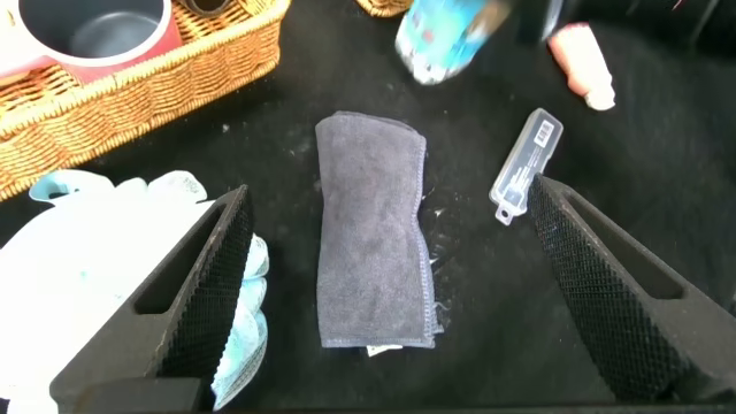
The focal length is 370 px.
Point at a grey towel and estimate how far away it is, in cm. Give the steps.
Position in the image: (374, 274)
Edge pixels: (377, 118), (379, 344)
Size in the image = sqrt((379 - 377)^2 + (344 - 118)^2) = 226 px
Physical size ≈ 17.1 cm
Depth = focal length * physical size / size in the image = 370 * 17.1 / 226 = 28.0 cm
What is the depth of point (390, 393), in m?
0.267
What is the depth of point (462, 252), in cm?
32.3
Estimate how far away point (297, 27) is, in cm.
35.5
